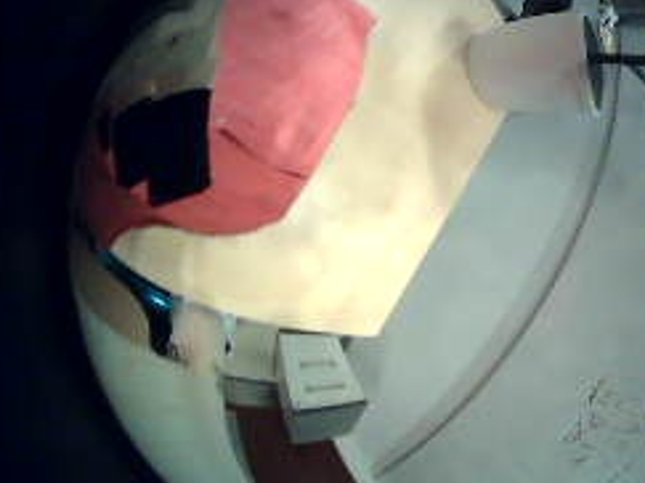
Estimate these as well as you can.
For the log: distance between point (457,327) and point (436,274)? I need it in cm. about 26.1 cm
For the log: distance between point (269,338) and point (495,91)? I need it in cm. about 158.0 cm
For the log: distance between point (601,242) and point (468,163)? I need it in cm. about 54.4 cm
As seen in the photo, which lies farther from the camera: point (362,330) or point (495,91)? point (362,330)
